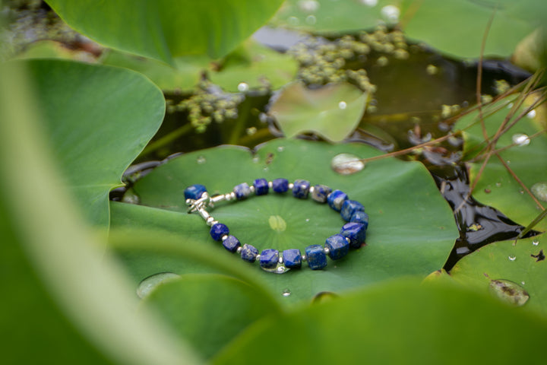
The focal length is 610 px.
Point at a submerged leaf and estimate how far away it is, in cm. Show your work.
Position in the image: (320, 109)
Opposite edges: (270, 111), (364, 109)
Size in the image = √((364 − 270)² + (111 − 109)²) = 94 px
True size ≈ 4.6 cm
Distance from the camera = focal length × true size ÷ size in the image = 610 × 4.6 ÷ 94 = 29.9 cm
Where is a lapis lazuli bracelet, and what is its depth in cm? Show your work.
Position in the image: (292, 255)
Opposite edges: (188, 211), (365, 233)
Size in the image = √((365 − 188)² + (233 − 211)²) = 178 px
True size ≈ 6.9 cm
Distance from the camera = focal length × true size ÷ size in the image = 610 × 6.9 ÷ 178 = 23.6 cm
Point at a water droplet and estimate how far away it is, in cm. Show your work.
Position in the image: (154, 283)
Opposite edges: (137, 292), (174, 273)
Size in the image = √((174 − 137)² + (292 − 273)²) = 42 px
True size ≈ 1.5 cm
Distance from the camera = focal length × true size ÷ size in the image = 610 × 1.5 ÷ 42 = 21.8 cm
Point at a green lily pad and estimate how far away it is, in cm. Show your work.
Position in the image: (379, 188)
Opposite edges: (115, 206), (455, 227)
Size in the image = √((455 − 115)² + (227 − 206)²) = 341 px
True size ≈ 13.9 cm
Distance from the camera = focal length × true size ÷ size in the image = 610 × 13.9 ÷ 341 = 24.9 cm
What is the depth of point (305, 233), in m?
0.247
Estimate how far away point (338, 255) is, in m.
0.233
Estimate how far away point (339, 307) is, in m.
0.157
